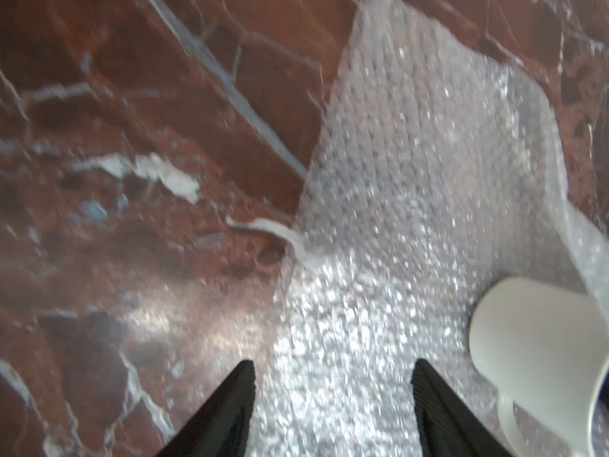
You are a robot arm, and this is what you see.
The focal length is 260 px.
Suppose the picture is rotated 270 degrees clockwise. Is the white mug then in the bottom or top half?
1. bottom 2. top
2
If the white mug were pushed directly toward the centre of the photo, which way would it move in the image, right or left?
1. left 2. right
1
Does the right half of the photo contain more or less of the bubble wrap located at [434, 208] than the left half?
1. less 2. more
2
